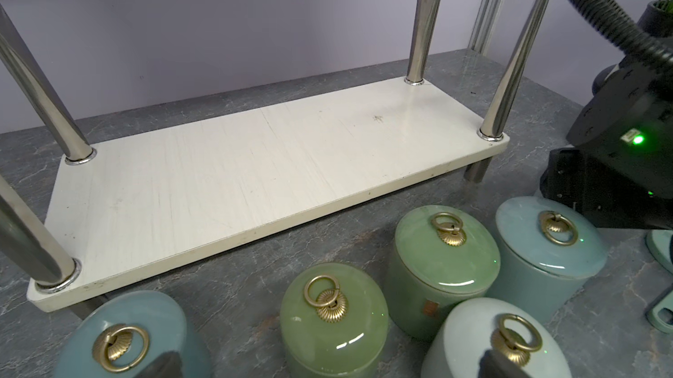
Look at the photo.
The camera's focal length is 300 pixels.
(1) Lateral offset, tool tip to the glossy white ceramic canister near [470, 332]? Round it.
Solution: right by 10 centimetres
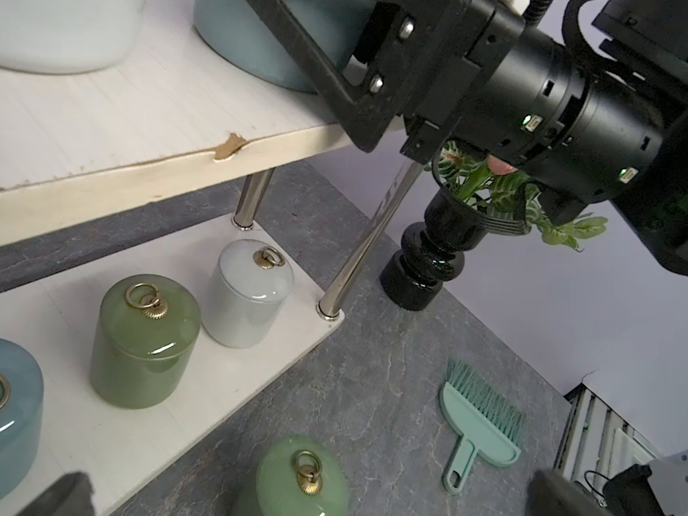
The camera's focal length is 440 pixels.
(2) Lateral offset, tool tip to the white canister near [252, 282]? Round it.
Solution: left by 4 centimetres
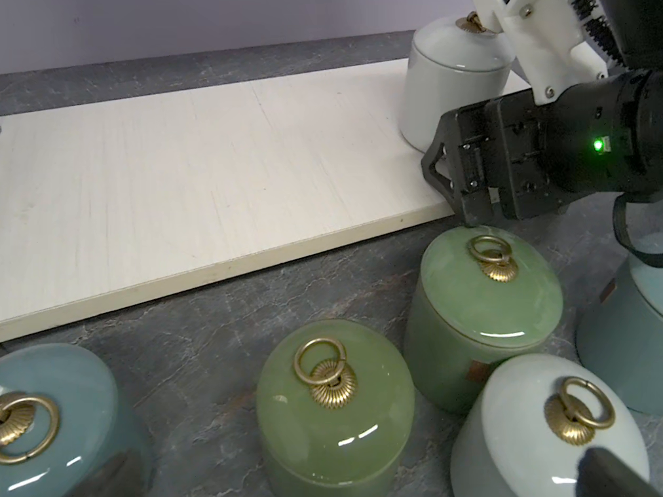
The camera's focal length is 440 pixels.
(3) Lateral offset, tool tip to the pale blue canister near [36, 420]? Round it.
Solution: left by 13 centimetres
